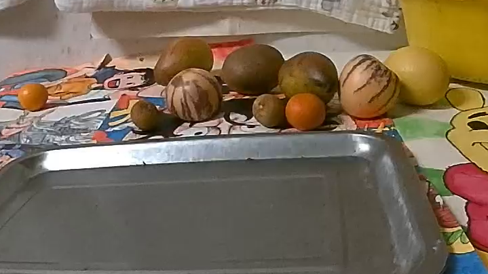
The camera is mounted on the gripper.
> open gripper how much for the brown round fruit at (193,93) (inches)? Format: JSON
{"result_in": 2.0}
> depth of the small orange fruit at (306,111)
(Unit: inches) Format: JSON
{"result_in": 15.8}
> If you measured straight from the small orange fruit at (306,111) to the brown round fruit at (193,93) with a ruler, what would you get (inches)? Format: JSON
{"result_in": 3.9}
